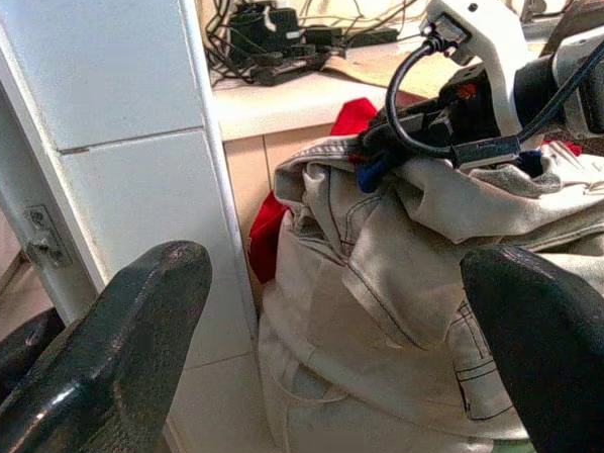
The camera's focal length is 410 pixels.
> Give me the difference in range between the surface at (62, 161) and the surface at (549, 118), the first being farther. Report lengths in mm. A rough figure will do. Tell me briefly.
Around 102 mm deeper.
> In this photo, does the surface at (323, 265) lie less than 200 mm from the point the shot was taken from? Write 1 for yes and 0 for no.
0
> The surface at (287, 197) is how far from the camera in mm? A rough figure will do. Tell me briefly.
Looks like 386 mm.
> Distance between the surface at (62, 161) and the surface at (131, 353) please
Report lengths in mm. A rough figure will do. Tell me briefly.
Around 321 mm.
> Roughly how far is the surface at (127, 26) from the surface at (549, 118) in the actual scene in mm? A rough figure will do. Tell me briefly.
Around 289 mm.
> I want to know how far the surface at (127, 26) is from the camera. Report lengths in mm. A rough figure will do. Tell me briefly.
Approximately 297 mm.
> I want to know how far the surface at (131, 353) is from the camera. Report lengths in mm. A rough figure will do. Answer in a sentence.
The camera is 63 mm from the surface at (131, 353).
